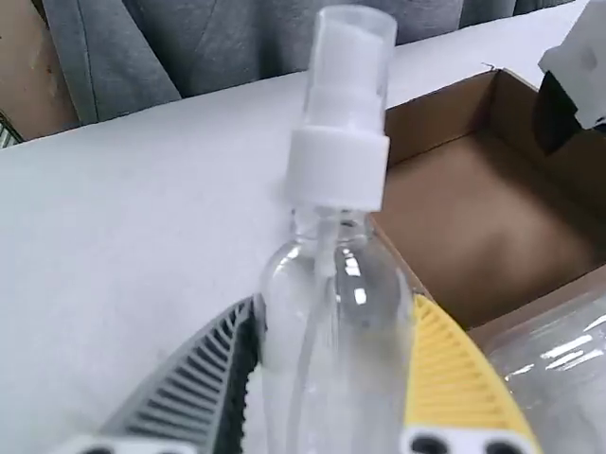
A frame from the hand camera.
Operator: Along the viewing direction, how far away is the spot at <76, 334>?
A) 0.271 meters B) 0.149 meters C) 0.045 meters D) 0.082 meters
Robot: A
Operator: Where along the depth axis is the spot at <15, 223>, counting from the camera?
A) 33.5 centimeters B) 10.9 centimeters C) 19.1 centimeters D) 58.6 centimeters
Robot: A
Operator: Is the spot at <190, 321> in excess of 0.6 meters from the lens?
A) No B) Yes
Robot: A
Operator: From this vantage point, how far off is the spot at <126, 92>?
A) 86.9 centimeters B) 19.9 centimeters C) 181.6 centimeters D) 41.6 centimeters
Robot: D
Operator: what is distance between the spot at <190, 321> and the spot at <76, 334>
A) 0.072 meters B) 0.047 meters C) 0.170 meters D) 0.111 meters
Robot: A
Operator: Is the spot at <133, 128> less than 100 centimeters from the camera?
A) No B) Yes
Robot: B
